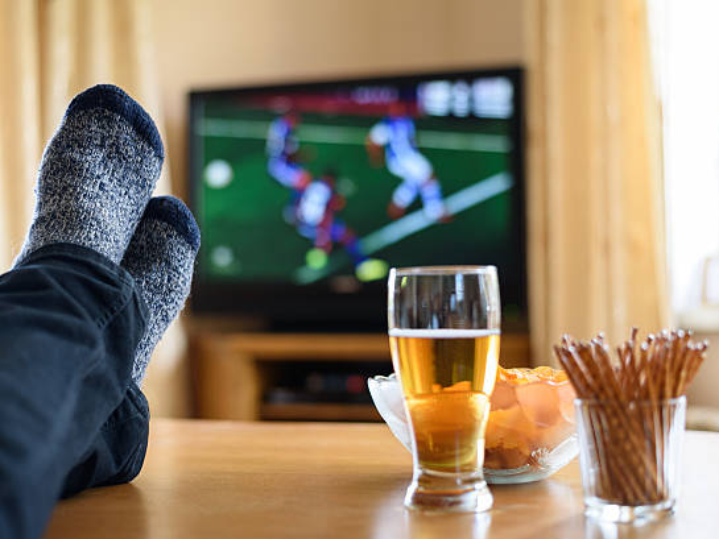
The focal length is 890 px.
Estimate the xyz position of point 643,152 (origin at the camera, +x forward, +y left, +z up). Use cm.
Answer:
(213, -68, 28)

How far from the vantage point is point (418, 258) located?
259 centimetres

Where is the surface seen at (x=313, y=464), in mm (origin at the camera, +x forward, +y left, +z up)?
(719, 37, -158)

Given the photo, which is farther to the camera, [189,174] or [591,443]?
[189,174]

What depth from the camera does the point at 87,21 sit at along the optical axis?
2549 millimetres

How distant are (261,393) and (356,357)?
31 centimetres

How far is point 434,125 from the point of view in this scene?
2559mm

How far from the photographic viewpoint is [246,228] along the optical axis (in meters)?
2.69

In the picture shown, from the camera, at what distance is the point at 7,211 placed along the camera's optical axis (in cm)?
232

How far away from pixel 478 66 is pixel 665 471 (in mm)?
2208

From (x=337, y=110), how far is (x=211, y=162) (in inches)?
16.6

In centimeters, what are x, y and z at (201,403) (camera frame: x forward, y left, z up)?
(261, 46, -39)

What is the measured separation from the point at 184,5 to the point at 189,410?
1.32 m

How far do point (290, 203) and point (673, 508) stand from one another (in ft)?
7.19

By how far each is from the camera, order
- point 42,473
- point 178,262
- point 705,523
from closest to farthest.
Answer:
point 42,473 → point 705,523 → point 178,262

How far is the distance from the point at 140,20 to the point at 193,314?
2.94ft

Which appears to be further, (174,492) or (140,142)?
(140,142)

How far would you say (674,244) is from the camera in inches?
85.7

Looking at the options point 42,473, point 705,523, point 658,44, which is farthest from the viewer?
point 658,44

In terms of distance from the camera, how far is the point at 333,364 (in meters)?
2.68

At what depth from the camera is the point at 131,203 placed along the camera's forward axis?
2.80 feet

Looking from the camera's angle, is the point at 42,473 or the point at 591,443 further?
the point at 591,443

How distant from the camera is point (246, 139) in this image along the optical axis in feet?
8.83
